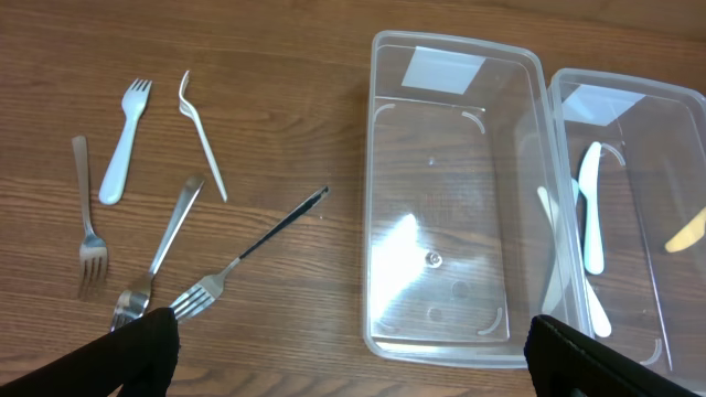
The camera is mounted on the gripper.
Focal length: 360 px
[request] Fingertips to the thin white plastic fork at (x=188, y=109), what's the distance? Reply in plain English.
[reply] Distance from the fingertips to the thin white plastic fork at (x=188, y=109): 39.9 cm.
[request] Is the metal fork at (x=204, y=292) sitting left or right of the fingertips? Reply in plain English.
[reply] Relative to the gripper, the metal fork at (x=204, y=292) is on the left.
[request] Estimate how much forward motion is left before the fingertips come level with the metal fork at (x=204, y=292). Reply in plain English.
[reply] The approach depth from the fingertips to the metal fork at (x=204, y=292) is about 20.3 cm.
